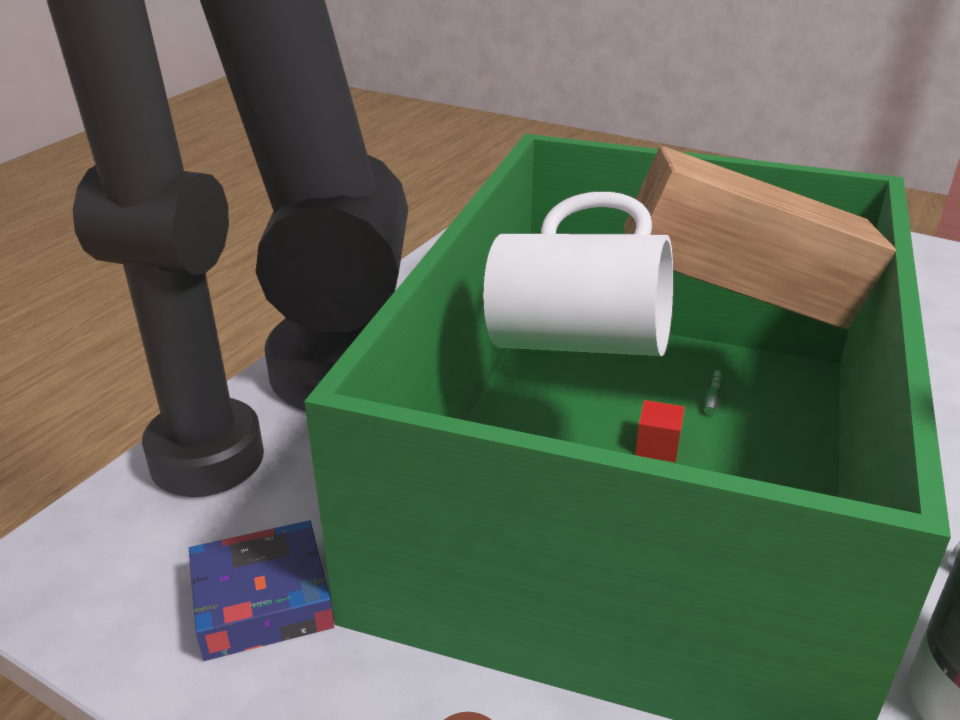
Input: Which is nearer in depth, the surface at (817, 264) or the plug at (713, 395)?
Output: Going with the surface at (817, 264).
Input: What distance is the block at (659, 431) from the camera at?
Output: Looks like 66.0 centimetres.
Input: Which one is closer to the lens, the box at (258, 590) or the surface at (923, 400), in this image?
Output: The surface at (923, 400) is closest.
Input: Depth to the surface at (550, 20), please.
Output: 302.2 centimetres from the camera.
